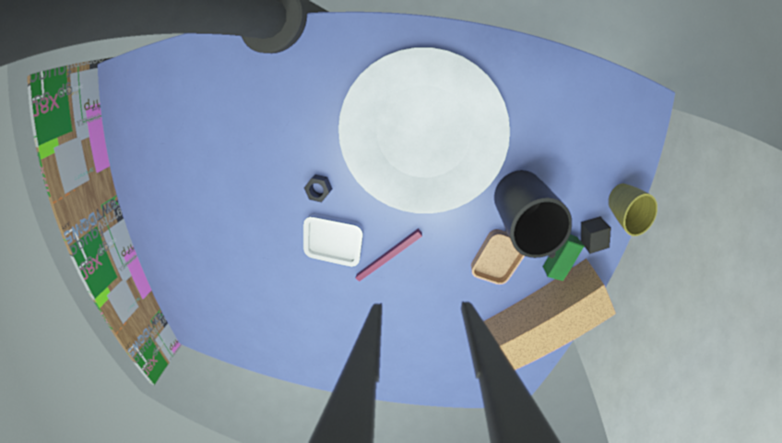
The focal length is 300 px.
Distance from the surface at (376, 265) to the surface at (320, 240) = 92mm
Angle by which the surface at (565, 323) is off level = 0°
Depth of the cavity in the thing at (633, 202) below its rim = 56mm
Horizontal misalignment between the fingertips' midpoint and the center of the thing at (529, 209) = 146mm
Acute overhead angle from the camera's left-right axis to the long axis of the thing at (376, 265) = 44°
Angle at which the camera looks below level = 61°
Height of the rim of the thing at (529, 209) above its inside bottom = 90mm
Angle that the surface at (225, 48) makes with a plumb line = 90°
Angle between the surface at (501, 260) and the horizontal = 0°
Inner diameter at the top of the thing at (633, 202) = 59mm
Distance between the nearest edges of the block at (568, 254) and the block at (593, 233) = 6mm
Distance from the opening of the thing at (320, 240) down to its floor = 8mm
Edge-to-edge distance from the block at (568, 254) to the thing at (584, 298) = 14mm
